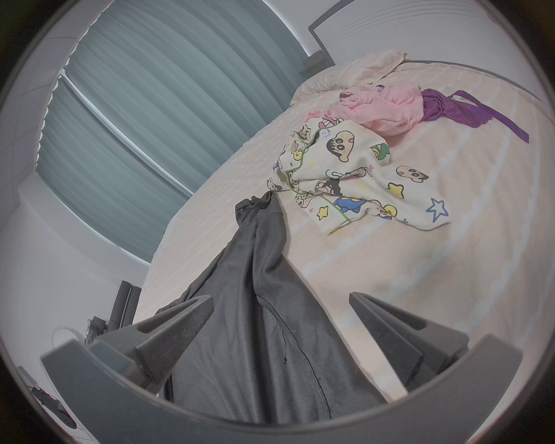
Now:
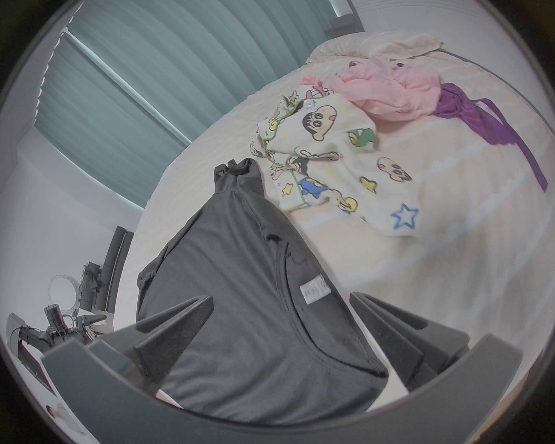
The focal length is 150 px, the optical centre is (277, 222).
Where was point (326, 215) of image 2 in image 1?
[369, 226]
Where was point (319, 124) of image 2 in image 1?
[342, 147]
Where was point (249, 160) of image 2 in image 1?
[271, 194]
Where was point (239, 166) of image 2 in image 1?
[263, 199]
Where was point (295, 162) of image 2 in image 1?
[325, 186]
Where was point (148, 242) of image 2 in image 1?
[161, 294]
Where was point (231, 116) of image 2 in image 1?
[232, 163]
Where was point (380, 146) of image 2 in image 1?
[392, 158]
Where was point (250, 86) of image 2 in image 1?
[242, 134]
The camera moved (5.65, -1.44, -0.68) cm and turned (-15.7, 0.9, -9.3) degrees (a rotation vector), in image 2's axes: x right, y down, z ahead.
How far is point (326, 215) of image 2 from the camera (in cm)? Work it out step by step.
In image 1: (369, 226)
Lens distortion: too large to triangulate
Depth: about 18.0 cm
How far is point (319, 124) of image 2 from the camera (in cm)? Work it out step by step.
In image 1: (342, 147)
Lens distortion: too large to triangulate
Depth: about 16.4 cm
